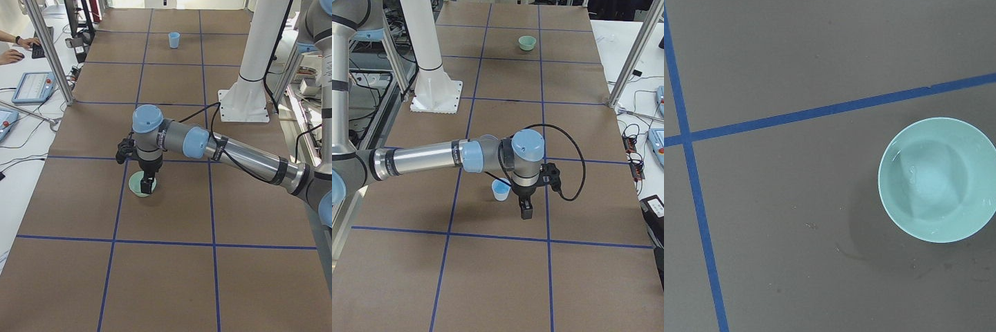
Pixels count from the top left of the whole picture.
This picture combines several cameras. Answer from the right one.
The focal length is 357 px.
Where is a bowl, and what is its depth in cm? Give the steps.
Pixel: (979, 160)
Opposite edges: (941, 117), (941, 243)
Apparent span = 243 − 117 = 126 px
True span ≈ 12.5 cm
Distance from the camera = focal length × true span / apparent span = 357 × 12.5 / 126 = 35.4 cm
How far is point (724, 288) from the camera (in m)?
0.391
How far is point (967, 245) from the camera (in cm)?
39.1
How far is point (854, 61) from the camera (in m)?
0.387
